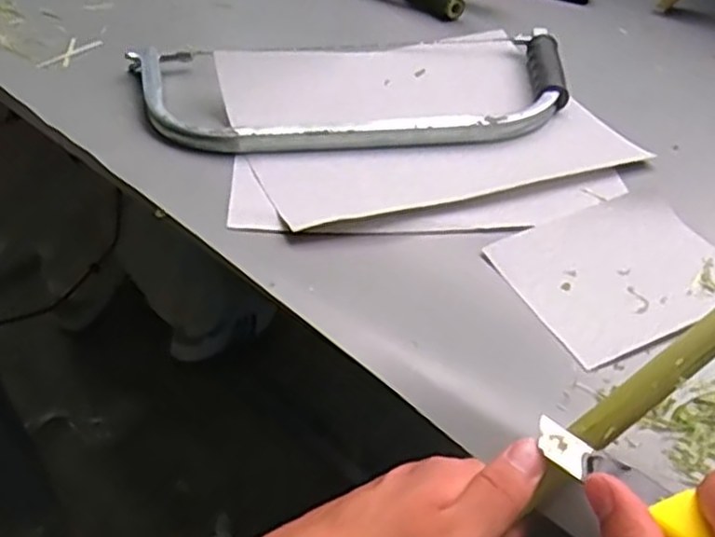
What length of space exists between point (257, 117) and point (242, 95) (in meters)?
0.023

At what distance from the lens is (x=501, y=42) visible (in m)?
0.685

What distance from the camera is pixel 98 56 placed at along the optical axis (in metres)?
0.686

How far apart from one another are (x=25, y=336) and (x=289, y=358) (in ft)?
1.790

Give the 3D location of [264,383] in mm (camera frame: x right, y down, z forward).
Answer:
(-168, 209, 1346)

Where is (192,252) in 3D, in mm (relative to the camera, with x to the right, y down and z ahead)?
(-275, -27, 1237)

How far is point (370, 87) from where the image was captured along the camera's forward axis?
63.2 centimetres

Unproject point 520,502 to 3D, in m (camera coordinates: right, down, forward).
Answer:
(0.068, 0.097, 0.310)

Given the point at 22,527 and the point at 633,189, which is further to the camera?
the point at 22,527

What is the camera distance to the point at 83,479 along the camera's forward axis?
4.341 feet

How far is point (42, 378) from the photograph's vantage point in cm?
149.2

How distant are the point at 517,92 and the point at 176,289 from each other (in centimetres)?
79.5

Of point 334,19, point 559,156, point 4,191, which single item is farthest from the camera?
point 4,191

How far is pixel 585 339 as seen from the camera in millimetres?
415

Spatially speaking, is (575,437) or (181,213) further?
(181,213)

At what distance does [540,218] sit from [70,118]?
1.185 feet

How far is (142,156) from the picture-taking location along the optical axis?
1.791 feet

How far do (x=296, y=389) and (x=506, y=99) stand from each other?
0.804m

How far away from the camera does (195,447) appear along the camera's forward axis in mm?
1326

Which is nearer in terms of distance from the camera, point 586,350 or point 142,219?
point 586,350

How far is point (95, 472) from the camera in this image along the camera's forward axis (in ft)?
4.366

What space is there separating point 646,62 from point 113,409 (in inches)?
43.83

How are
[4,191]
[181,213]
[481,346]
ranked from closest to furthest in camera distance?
1. [481,346]
2. [181,213]
3. [4,191]
